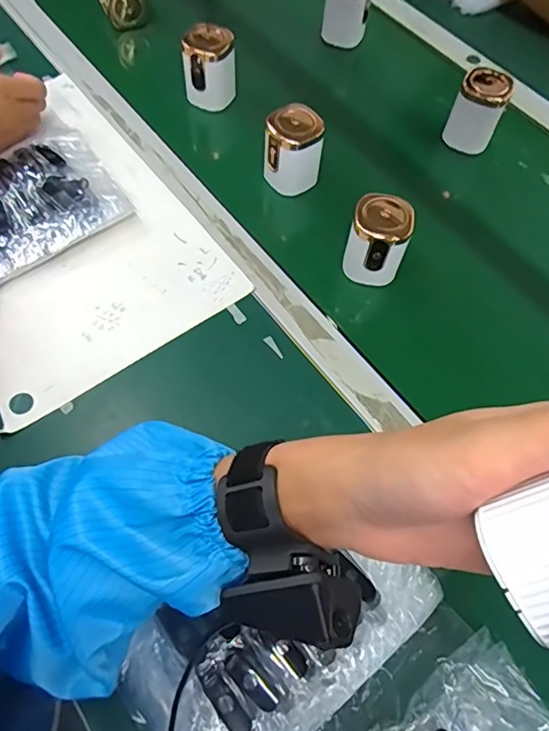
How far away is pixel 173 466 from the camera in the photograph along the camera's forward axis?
0.881ft

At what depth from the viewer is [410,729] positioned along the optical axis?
346mm

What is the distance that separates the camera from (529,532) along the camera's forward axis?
6.32 inches

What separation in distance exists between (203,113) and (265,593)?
1.910 ft

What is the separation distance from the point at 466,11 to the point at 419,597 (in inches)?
31.39

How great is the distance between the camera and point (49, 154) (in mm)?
530

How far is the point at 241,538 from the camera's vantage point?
0.247 meters

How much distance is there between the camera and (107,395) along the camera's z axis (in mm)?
457

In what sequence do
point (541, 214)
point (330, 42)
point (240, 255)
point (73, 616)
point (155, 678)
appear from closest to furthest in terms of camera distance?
1. point (73, 616)
2. point (155, 678)
3. point (240, 255)
4. point (541, 214)
5. point (330, 42)

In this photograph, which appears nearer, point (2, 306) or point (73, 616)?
point (73, 616)

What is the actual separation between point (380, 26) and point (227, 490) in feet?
2.329

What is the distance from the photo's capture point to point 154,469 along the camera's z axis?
0.876 feet

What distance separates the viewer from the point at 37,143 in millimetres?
542

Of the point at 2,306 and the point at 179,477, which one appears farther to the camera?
the point at 2,306

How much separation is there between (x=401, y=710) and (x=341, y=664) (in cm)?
5.8

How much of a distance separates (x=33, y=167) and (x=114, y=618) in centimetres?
44.4

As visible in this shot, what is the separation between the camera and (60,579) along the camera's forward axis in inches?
10.18

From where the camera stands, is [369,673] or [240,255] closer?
[369,673]

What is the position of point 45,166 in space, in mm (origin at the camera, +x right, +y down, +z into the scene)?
(-232, -202, 524)

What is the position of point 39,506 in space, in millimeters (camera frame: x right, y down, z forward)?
(-133, 80, 294)

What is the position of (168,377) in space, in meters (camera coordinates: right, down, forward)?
(-0.096, 0.011, 0.468)

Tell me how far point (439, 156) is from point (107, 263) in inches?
17.54

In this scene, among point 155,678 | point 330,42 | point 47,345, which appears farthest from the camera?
point 330,42
